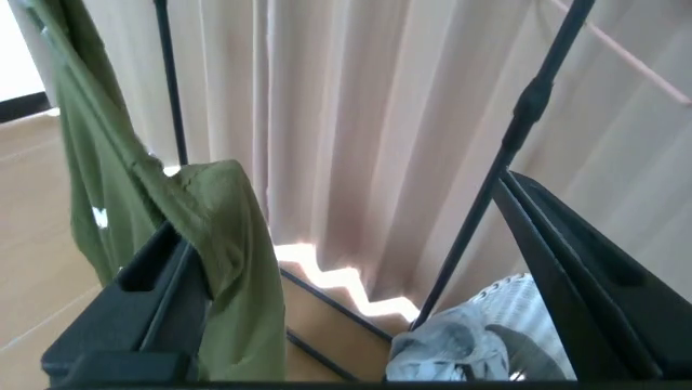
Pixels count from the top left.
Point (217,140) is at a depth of 961 mm.
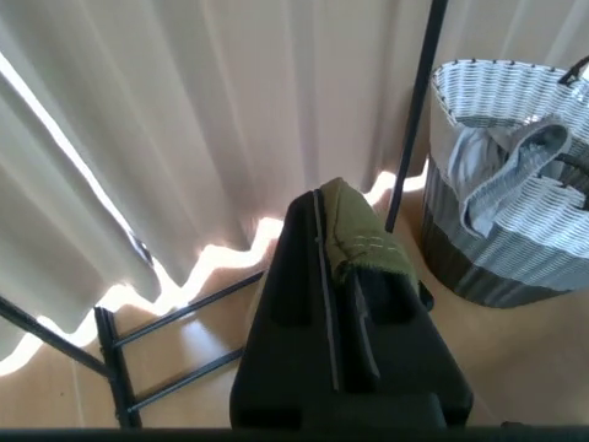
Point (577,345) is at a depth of 925 mm.
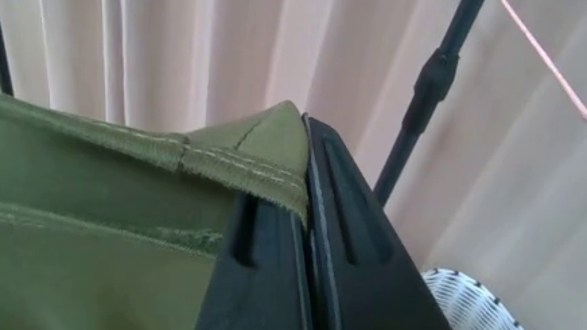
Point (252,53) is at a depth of 689 mm.
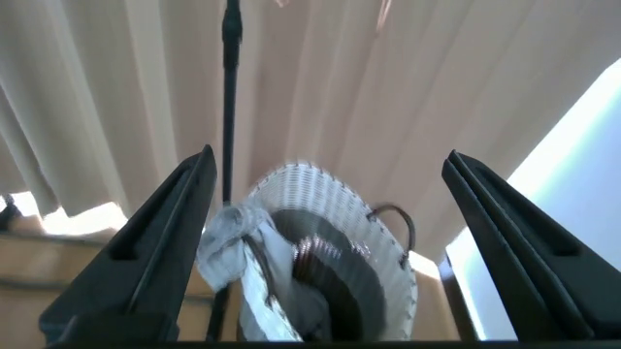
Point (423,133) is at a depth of 924 mm.
